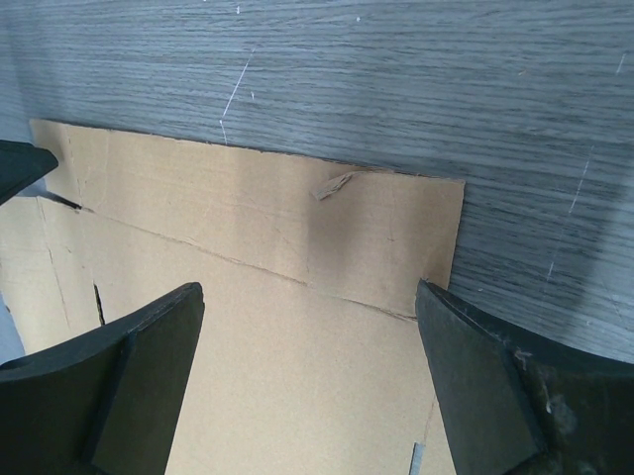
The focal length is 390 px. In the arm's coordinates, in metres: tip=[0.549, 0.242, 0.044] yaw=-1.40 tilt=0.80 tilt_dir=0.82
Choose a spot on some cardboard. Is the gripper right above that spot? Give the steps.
Cardboard: pixel (311, 381)
Where the gripper would land: (340, 268)
Error right in the picture ≈ -0.018 m
Error up in the picture ≈ -0.067 m
Picture right, in the arm's axes = (cos(yaw), sin(yaw)) = (cos(-1.40), sin(-1.40)) = (0.170, -0.985)
Picture up, in the arm's axes = (-sin(yaw), cos(yaw)) = (0.985, 0.170)
Move = error right * picture right + error up * picture up = -0.018 * (0.170, -0.985) + (-0.067) * (0.985, 0.170) = (-0.069, 0.006) m
Goal = tip + move = (0.549, 0.242) + (-0.069, 0.006) = (0.480, 0.248) m
Distance to move = sqrt((-0.069)^2 + 0.006^2) = 0.069 m
Lined up (within 0.02 m)? 0.069 >= 0.02, so no
